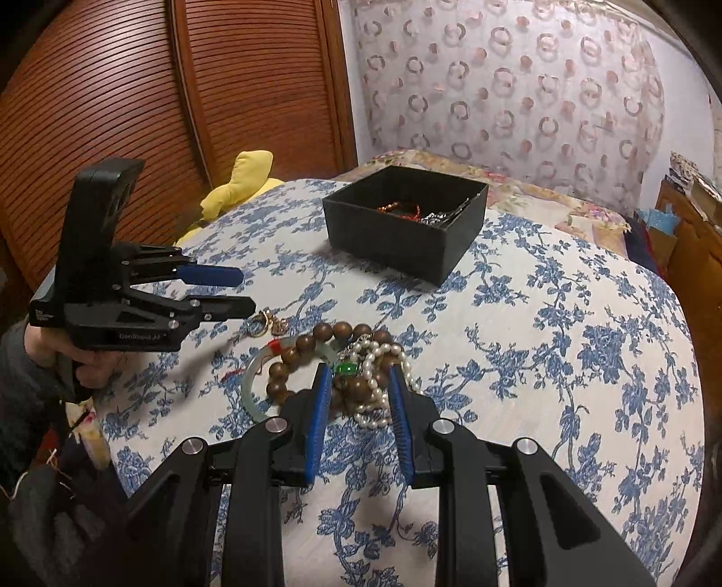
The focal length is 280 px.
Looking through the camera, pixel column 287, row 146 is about 39 in away.
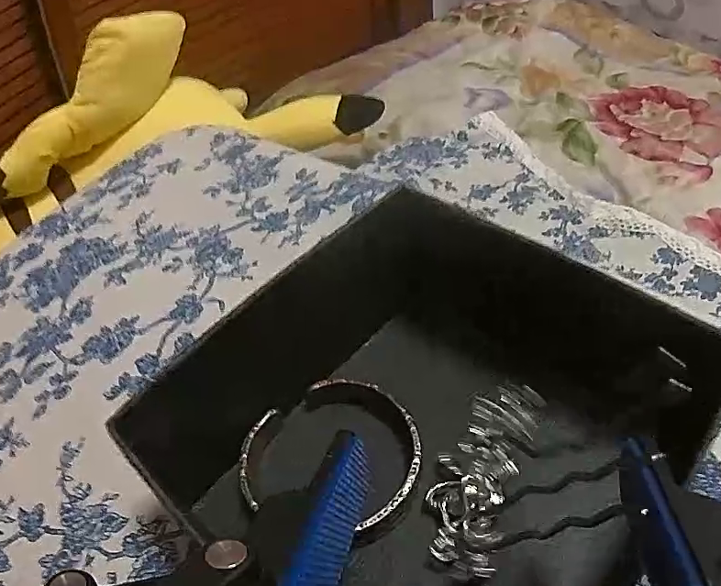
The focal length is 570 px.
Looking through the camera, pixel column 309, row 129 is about 24 in away.
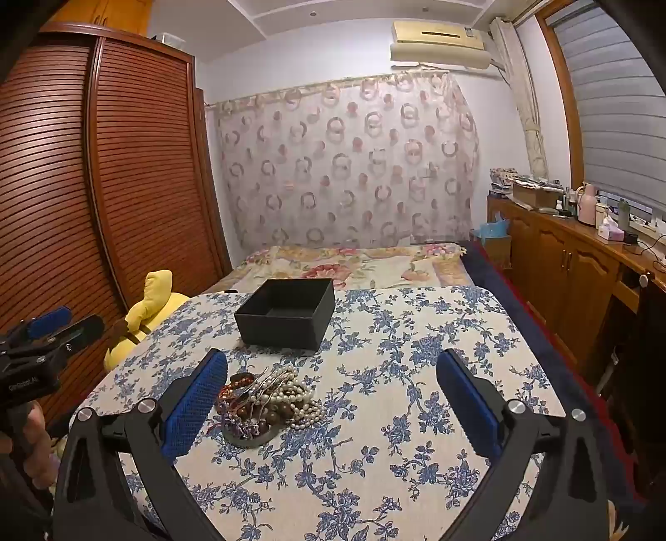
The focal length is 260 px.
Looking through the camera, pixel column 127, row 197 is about 29 in away.
